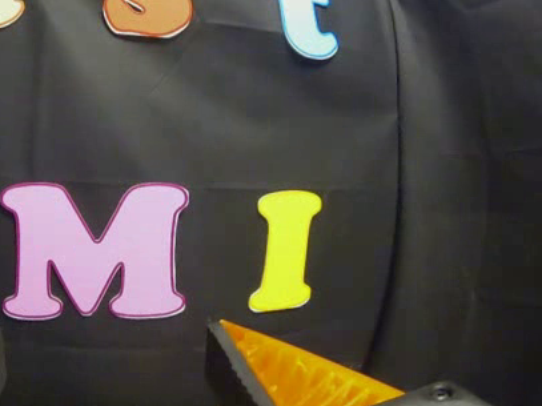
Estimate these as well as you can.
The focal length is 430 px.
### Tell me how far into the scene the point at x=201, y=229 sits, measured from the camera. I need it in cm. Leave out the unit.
84.3

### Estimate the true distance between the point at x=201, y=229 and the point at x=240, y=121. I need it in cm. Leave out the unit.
26.7

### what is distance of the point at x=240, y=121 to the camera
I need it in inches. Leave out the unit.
34.9

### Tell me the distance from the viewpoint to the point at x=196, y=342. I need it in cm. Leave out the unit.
84.7

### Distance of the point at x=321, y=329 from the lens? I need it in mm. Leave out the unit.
1003

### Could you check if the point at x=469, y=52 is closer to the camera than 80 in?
yes

